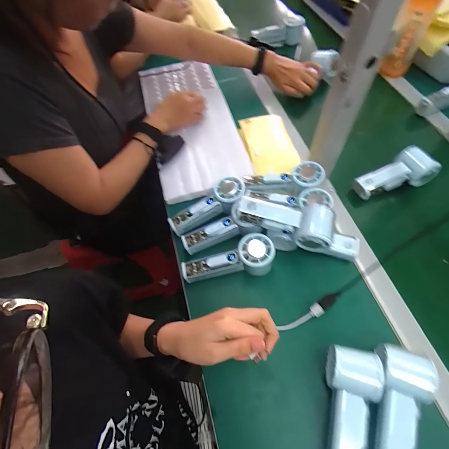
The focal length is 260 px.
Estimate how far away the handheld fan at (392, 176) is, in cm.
52.5
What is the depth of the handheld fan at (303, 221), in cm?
42.0
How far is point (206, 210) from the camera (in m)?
0.47
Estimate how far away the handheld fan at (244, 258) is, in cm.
43.8
